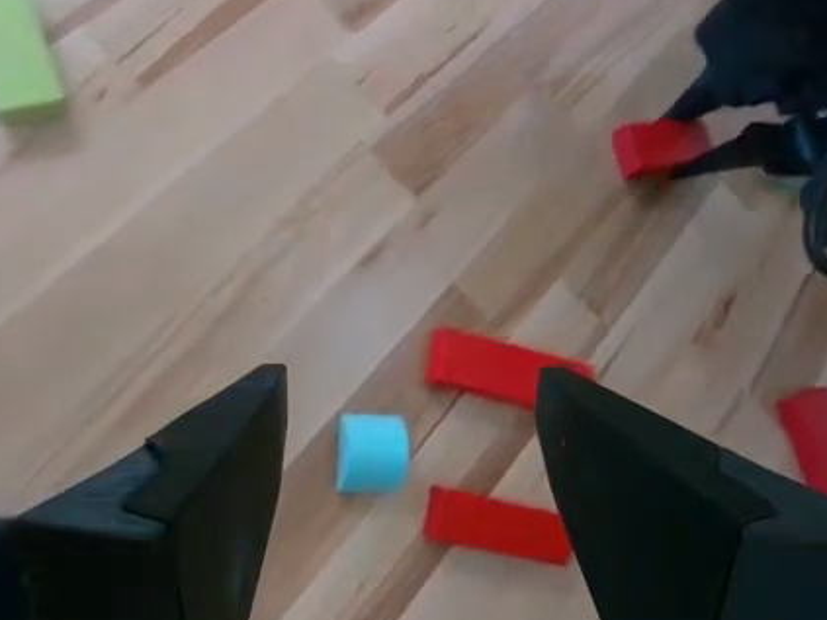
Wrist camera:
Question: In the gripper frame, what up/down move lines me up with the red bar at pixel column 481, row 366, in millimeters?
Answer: 91 mm down

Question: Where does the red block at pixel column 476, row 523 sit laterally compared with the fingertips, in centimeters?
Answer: 4.2 cm to the right

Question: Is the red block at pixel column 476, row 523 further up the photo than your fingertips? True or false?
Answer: false

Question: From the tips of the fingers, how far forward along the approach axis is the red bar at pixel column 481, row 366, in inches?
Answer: roughly 7.5 in

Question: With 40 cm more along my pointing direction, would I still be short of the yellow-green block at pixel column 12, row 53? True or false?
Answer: false

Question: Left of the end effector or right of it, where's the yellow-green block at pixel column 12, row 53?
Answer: left

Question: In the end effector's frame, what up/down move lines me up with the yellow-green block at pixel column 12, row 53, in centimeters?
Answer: 5.8 cm up

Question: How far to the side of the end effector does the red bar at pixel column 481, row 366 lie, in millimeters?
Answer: 48 mm to the right

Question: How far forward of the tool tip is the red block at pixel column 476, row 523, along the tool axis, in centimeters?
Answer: roughly 14.9 cm

